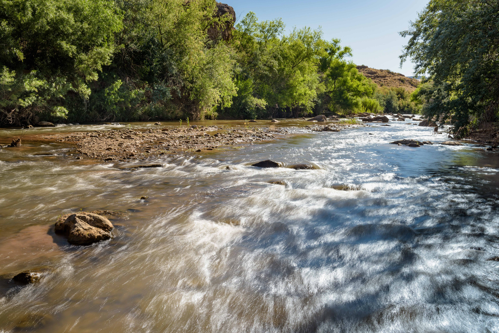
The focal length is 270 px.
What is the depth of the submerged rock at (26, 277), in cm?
276.2
